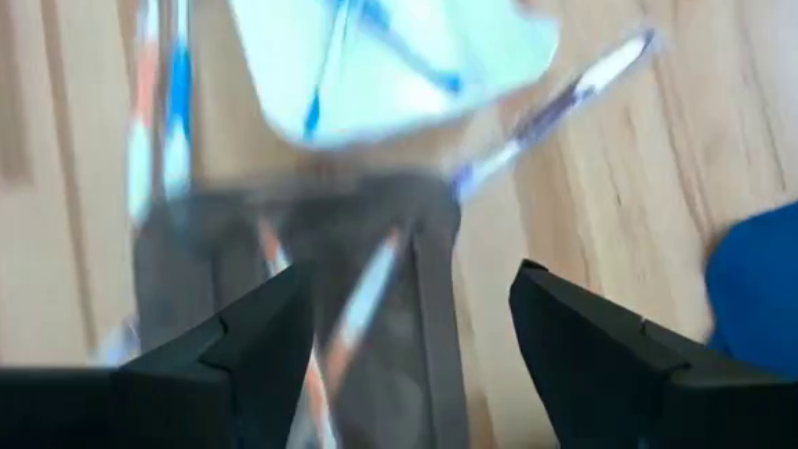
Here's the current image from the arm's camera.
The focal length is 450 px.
the toothbrush at (588, 84) horizontal offset from tool tip:
12.9 cm to the right
forward end effector travel left to the toothbrush at (588, 84):
20.1 cm
